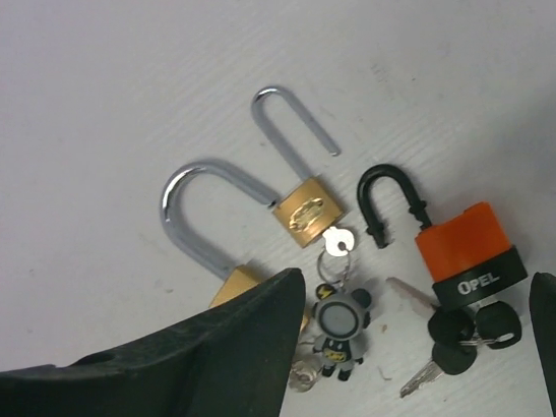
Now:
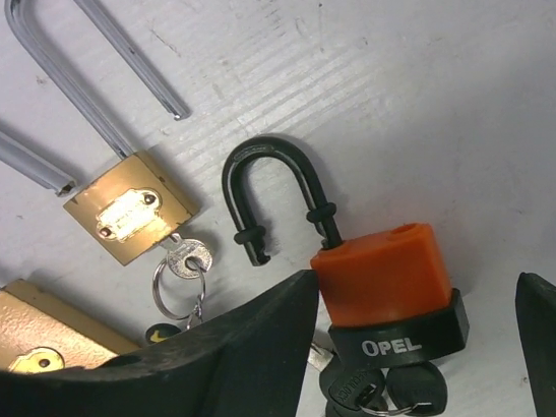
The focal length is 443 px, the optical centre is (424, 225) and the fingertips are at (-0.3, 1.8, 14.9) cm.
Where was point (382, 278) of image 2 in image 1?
[460, 240]
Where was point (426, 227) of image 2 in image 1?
[486, 204]
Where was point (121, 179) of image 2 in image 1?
[303, 194]
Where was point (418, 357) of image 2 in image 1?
[496, 287]
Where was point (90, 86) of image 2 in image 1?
[288, 144]
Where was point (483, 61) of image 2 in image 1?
[515, 97]
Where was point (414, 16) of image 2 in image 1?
[469, 77]
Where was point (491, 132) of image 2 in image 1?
[527, 142]
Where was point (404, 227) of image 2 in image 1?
[472, 206]
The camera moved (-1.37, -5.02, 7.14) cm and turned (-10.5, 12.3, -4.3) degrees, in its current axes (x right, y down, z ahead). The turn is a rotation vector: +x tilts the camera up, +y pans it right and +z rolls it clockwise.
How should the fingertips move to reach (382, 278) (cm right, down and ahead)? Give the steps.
In image 1: (460, 240)
Lens distortion: small
Corrected for the turn = (460, 240) rotated by (10.5, -12.3, 4.3) degrees = (366, 157)
Shift in y = 157 - 278 = -121 px
Pixels from centre = 157 - 225 = -68 px
Depth = (focal length * move down - pixels from centre * move ahead) / shift = (443 * (-5.02) - (-68) * 7.14) / (-121) = (-2223.86 - (-485.52)) / (-121) = -1738.34 / (-121) = 14.4 cm
Right of the camera = (x - centre x) * depth / focal length = (382 - 424) * 14.4 / 443 = -1.4 cm
Down from the camera = (y - centre y) * depth / focal length = (278 - 225) * 14.4 / 443 = 1.7 cm
Offset = (right, down, depth) - fingertips = (-1.4, 1.7, 14.4) - (-0.3, 1.8, 14.9) = (-1.1, -0.1, -0.5) cm
Between the fingers? yes
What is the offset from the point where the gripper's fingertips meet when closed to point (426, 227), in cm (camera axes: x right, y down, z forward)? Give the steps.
In image 1: (486, 204)
Lens distortion: small
Corrected for the turn = (486, 204) rotated by (10.5, -12.3, 4.3) degrees = (395, 122)
Shift in y = 122 - 227 = -105 px
Pixels from centre = 122 - 225 = -103 px
Depth = (focal length * move down - pixels from centre * move ahead) / shift = (443 * (-5.02) - (-103) * 7.14) / (-105) = (-2223.86 - (-735.42)) / (-105) = -1488.44 / (-105) = 14.2 cm
Right of the camera = (x - centre x) * depth / focal length = (426 - 424) * 14.2 / 443 = 0.1 cm
Down from the camera = (y - centre y) * depth / focal length = (227 - 225) * 14.2 / 443 = 0.1 cm
Offset = (right, down, depth) - fingertips = (0.1, 0.1, 14.2) - (-0.3, 1.8, 14.9) = (0.4, -1.7, -0.7) cm
Between the fingers? maybe
